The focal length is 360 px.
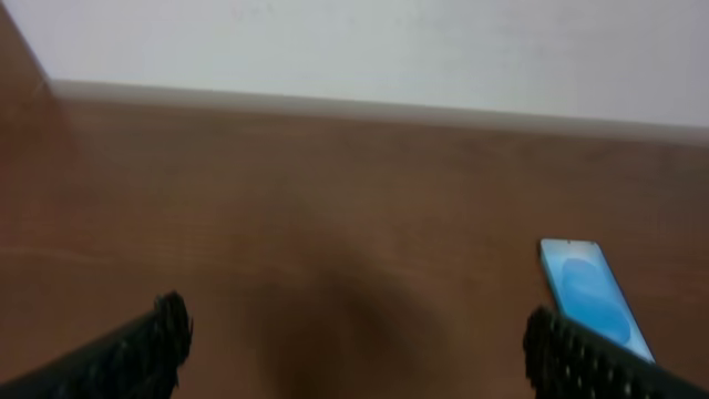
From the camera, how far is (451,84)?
40.5 cm

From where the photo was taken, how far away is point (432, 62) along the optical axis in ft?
1.288

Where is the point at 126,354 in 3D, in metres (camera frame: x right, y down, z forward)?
(-0.048, 0.032, 0.074)

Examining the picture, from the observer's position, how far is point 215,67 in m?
0.418

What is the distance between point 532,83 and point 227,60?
345 millimetres

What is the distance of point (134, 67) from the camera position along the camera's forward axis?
427mm

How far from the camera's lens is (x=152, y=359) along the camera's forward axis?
83mm

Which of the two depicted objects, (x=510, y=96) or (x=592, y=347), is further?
(x=510, y=96)

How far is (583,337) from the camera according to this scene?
0.075 metres

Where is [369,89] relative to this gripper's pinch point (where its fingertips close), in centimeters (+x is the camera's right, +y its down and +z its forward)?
(1.6, -16.3, 32.3)

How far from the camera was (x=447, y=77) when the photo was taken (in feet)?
1.314

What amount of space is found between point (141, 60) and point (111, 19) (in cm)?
4.8

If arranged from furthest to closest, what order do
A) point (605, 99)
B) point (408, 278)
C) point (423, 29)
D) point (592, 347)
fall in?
point (605, 99) > point (423, 29) > point (408, 278) > point (592, 347)

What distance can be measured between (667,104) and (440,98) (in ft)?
0.821

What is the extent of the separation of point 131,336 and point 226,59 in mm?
399

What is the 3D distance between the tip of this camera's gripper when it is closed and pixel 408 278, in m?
0.174

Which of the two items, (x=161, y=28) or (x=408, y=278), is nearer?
(x=408, y=278)

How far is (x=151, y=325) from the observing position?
83 mm

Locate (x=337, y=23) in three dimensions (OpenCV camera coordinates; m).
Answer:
(-0.020, -0.186, 0.378)

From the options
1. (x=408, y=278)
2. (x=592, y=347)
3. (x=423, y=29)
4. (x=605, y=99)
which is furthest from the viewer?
(x=605, y=99)

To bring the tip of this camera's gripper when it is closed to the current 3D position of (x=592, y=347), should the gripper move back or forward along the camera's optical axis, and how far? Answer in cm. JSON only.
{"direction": "back", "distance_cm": 2.4}

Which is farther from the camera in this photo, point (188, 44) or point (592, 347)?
point (188, 44)

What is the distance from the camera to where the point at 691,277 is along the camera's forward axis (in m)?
0.274

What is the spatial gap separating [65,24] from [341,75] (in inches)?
12.55

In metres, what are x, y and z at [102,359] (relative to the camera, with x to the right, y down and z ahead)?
(-0.048, 0.030, 0.068)

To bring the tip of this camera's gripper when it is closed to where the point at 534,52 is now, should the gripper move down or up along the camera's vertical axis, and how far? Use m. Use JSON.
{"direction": "up", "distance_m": 0.190}
